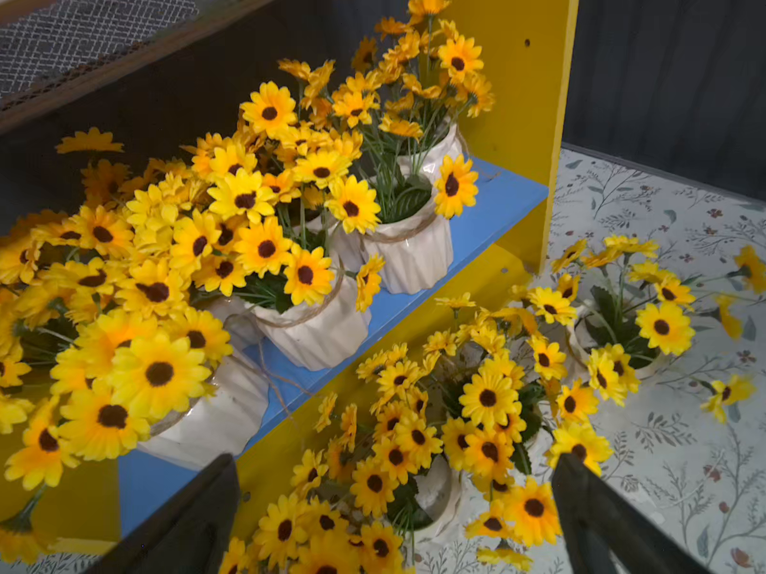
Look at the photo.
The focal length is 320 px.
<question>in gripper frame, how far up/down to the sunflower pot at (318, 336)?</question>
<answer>down 58 millimetres</answer>
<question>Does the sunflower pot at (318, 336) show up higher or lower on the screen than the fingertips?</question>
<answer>higher</answer>
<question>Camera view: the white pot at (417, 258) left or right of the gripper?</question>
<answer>right</answer>
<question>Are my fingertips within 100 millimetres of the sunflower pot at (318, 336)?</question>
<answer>no</answer>
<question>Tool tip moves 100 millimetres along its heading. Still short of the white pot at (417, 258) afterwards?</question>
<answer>yes</answer>
